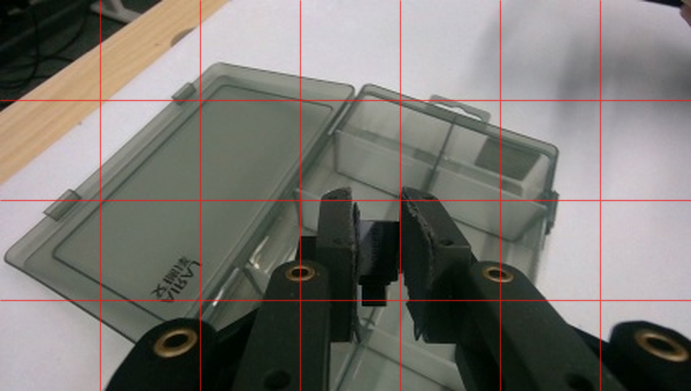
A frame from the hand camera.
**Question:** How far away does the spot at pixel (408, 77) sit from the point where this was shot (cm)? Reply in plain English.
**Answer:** The camera is 31.1 cm from the spot at pixel (408, 77).

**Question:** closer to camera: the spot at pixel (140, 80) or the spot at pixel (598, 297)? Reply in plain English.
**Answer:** The spot at pixel (598, 297), I think.

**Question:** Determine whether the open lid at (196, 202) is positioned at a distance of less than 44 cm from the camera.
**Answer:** Yes.

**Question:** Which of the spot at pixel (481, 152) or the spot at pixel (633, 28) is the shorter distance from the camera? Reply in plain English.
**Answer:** Closer: the spot at pixel (481, 152)

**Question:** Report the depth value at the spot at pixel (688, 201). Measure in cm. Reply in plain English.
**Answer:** The camera is 24.7 cm from the spot at pixel (688, 201).

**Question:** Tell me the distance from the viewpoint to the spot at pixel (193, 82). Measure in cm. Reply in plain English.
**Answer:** Roughly 28.9 cm from the viewpoint.

